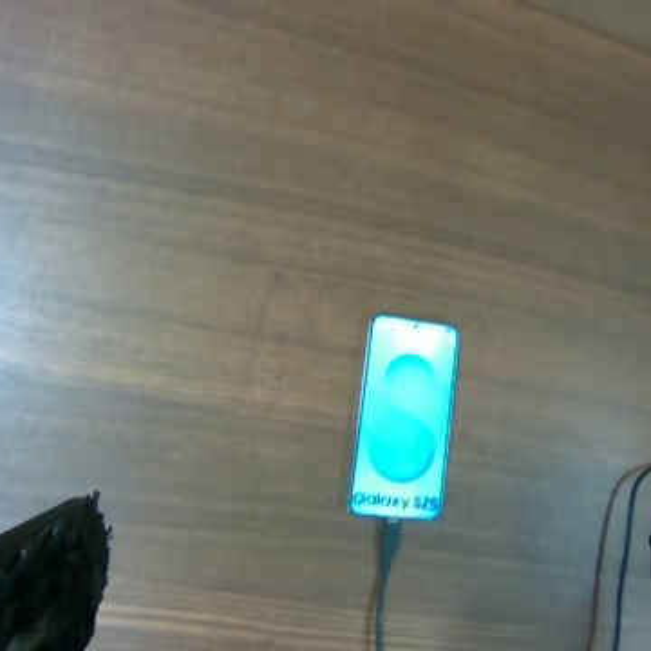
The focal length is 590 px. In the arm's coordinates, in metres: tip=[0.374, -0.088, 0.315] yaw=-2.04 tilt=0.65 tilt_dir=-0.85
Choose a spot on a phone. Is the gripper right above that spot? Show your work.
Phone: pixel (413, 346)
Going straight down, the gripper lands at: (259, 436)
Error right in the image ≈ 0.110 m
Error up in the image ≈ 0.067 m
Image right, in the arm's axes = (cos(yaw), sin(yaw)) = (cos(-2.04), sin(-2.04)) = (-0.452, -0.892)
Image up, in the arm's axes = (-sin(yaw), cos(yaw)) = (0.892, -0.452)
Move = error right × image right + error up × image up = 0.110 × (-0.452, -0.892) + 0.067 × (0.892, -0.452) = (0.010, -0.128) m
Goal = tip + move = (0.374, -0.088) + (0.010, -0.128) = (0.384, -0.216) m
Distance to move = √(0.010² + (-0.128)²) = 0.128 m
Lined up (within 0.02 m)? 0.128 ≥ 0.02, so no
